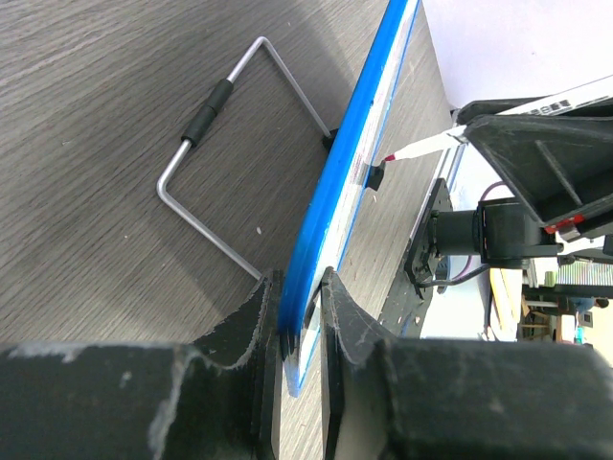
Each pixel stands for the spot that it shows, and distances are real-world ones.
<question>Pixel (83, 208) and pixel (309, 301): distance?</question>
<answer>Approx. 12.4 centimeters</answer>
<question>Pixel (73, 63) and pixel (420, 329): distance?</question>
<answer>Approx. 45.9 centimeters</answer>
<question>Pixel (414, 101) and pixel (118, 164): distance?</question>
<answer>Approx. 43.6 centimeters</answer>
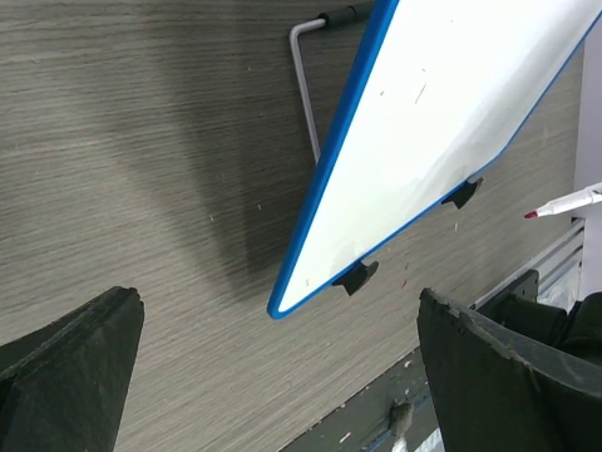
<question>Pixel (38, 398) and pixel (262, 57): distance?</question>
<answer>Approx. 23.5 centimeters</answer>
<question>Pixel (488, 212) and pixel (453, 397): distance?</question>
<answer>Approx. 44.3 centimeters</answer>
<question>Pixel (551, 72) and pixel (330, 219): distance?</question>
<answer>Approx. 24.3 centimeters</answer>
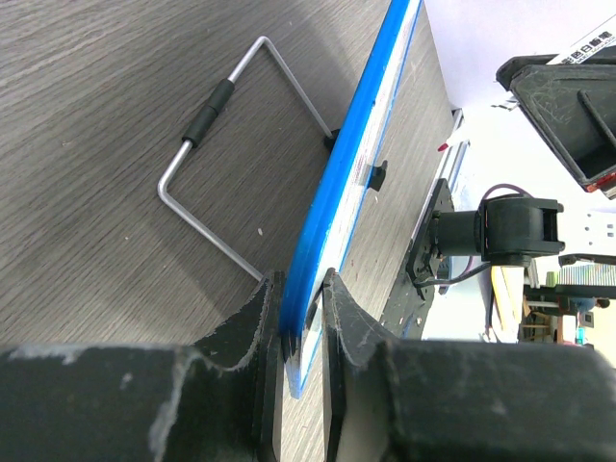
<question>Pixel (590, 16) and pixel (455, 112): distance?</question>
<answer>Approx. 22.3 centimeters</answer>
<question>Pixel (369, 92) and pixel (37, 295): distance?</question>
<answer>Approx. 15.4 centimeters</answer>
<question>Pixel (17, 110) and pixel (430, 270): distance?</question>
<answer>Approx. 45.9 centimeters</answer>
